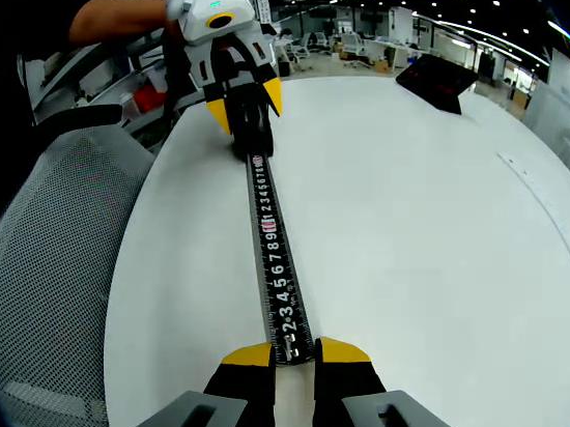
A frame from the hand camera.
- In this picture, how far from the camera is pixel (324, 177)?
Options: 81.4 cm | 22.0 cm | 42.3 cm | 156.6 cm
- 22.0 cm
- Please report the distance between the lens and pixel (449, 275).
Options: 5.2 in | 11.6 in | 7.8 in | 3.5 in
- 5.2 in
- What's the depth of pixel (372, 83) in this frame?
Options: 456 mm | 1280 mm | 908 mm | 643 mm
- 456 mm
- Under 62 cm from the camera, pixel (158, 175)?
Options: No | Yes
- Yes
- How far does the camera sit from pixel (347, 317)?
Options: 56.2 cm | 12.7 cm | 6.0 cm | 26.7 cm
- 12.7 cm
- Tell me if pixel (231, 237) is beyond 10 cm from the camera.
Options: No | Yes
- Yes
